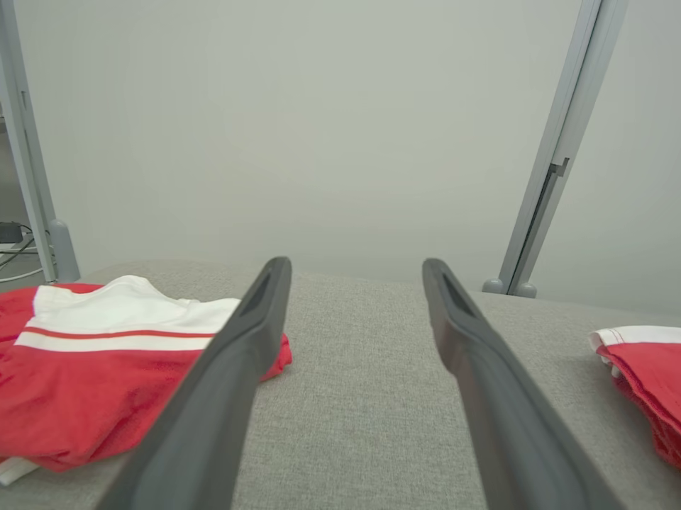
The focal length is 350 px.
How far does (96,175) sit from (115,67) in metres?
0.220

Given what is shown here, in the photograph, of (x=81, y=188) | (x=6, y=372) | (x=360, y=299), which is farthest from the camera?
(x=81, y=188)

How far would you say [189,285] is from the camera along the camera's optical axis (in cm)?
39.3

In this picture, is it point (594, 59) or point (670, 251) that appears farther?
point (670, 251)

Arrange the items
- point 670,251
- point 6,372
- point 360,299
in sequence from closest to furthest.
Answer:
point 6,372
point 360,299
point 670,251

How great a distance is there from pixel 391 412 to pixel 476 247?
513mm

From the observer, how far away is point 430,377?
273mm

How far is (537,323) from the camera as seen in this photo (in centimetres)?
35.6

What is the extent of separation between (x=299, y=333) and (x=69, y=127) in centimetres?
69.1

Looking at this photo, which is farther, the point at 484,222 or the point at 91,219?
the point at 91,219

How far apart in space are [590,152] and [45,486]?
0.772 m

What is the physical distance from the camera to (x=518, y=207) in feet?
2.072

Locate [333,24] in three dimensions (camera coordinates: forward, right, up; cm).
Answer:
(55.0, -1.2, 37.4)

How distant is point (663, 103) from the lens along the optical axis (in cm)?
51.7

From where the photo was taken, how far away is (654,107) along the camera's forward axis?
52.2 centimetres

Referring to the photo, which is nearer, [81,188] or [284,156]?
[284,156]

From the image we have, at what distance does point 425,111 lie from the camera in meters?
0.584

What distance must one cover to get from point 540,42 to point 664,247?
468 mm

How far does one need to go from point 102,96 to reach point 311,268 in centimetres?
50.7

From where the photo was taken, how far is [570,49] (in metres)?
0.511

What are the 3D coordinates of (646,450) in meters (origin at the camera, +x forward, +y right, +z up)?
(0.216, 0.209, -0.135)

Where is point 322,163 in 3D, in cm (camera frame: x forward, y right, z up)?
(65.0, -3.2, 17.1)

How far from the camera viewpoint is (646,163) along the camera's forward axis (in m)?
0.561
